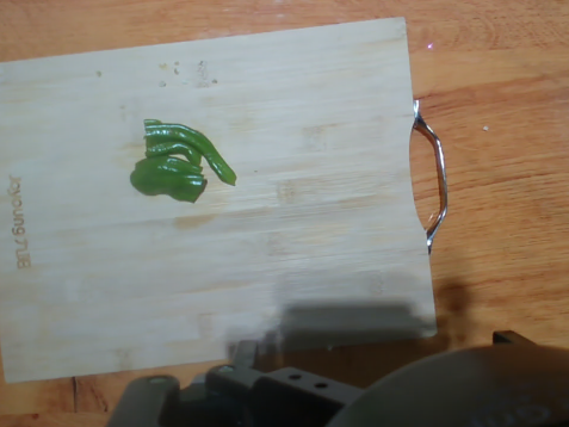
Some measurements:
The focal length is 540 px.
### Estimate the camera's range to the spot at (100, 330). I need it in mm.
about 414 mm

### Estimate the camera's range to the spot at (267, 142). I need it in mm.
about 410 mm

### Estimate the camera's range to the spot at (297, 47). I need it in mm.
about 409 mm

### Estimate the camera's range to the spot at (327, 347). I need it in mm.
about 417 mm

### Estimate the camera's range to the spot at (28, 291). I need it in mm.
about 412 mm

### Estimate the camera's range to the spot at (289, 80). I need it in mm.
about 409 mm

